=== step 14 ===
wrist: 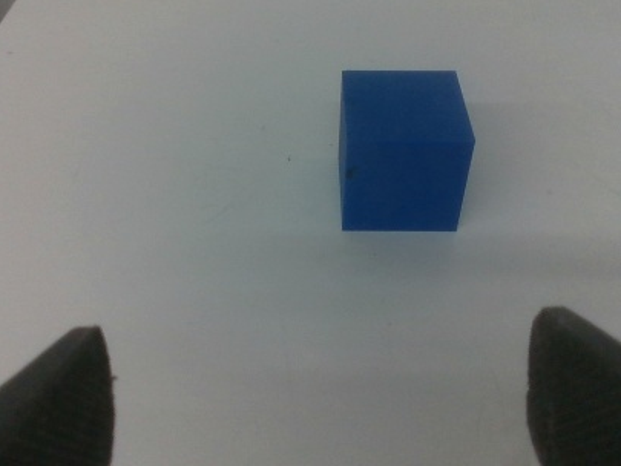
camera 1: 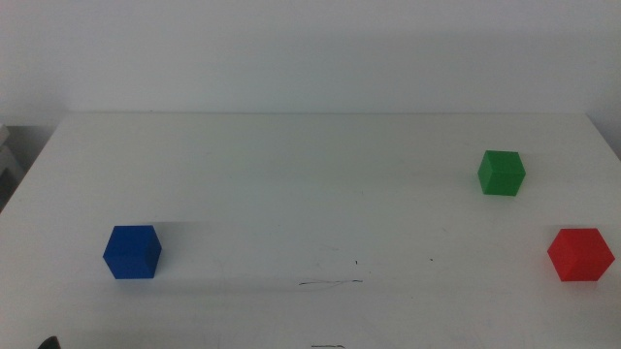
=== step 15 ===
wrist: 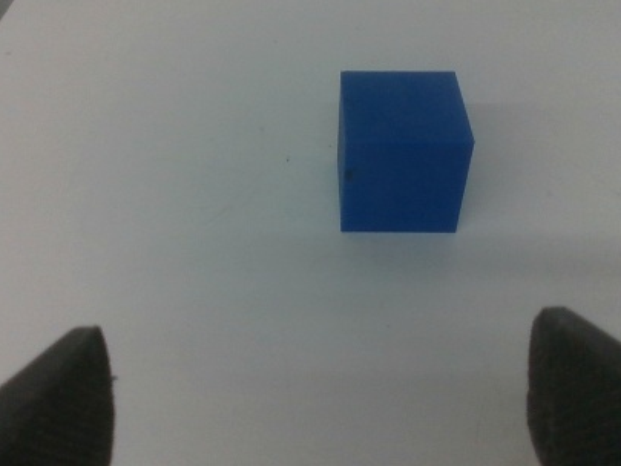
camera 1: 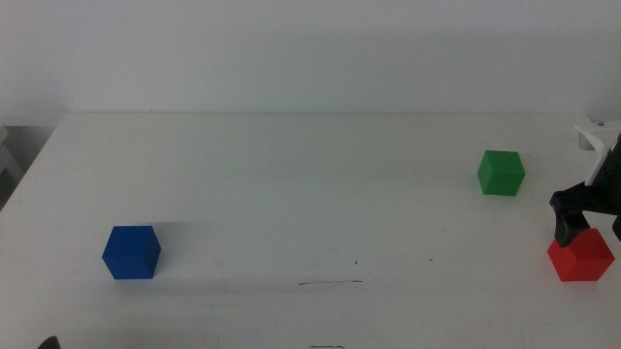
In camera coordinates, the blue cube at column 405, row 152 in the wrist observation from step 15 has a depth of 10 inches.
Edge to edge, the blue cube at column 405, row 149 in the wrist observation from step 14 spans 2 inches.
